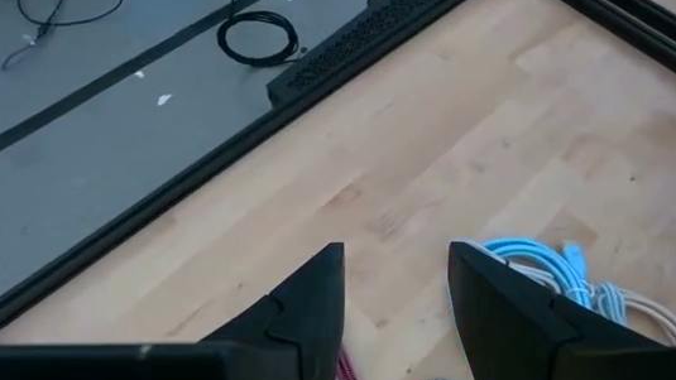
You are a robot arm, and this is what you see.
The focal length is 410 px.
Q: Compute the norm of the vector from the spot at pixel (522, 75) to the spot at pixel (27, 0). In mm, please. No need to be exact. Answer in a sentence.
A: The spot at pixel (27, 0) lies at a distance from the spot at pixel (522, 75) of about 2175 millimeters.
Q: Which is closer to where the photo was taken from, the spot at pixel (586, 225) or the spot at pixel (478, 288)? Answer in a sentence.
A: Between the spot at pixel (586, 225) and the spot at pixel (478, 288), the one more in the foreground is the spot at pixel (478, 288).
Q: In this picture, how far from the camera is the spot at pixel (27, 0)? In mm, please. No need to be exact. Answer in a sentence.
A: The distance from the camera to the spot at pixel (27, 0) is 1833 millimeters.
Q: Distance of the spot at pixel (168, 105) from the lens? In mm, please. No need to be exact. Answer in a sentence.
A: The camera is separated from the spot at pixel (168, 105) by 1569 millimeters.
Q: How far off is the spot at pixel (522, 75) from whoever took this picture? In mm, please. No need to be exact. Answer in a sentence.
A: The spot at pixel (522, 75) sits 541 millimeters from the camera.
